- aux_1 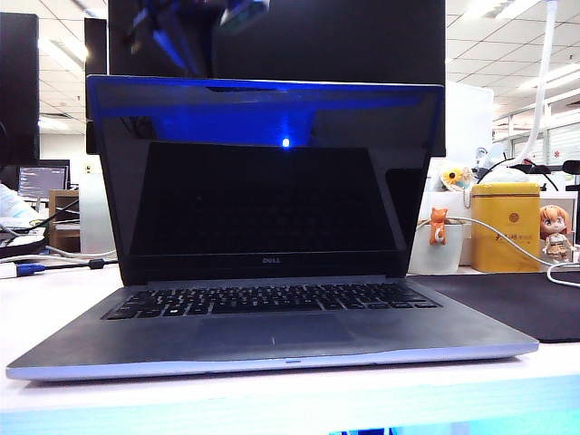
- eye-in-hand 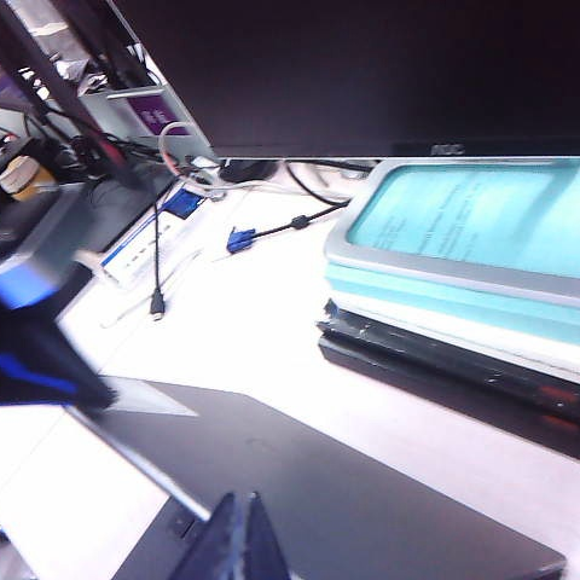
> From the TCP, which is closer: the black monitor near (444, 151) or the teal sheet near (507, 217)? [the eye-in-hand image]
The jaws are nearer to one of the black monitor near (444, 151) and the teal sheet near (507, 217), namely the black monitor.
